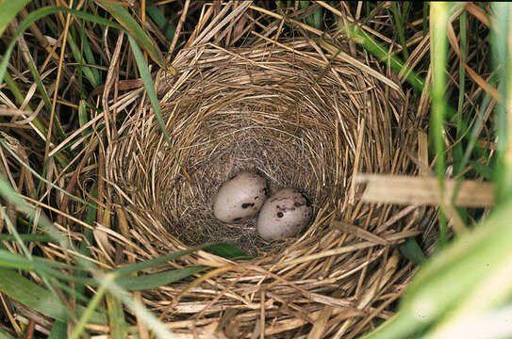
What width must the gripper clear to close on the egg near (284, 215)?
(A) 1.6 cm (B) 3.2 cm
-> A
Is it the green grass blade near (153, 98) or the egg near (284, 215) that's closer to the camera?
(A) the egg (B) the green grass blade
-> B
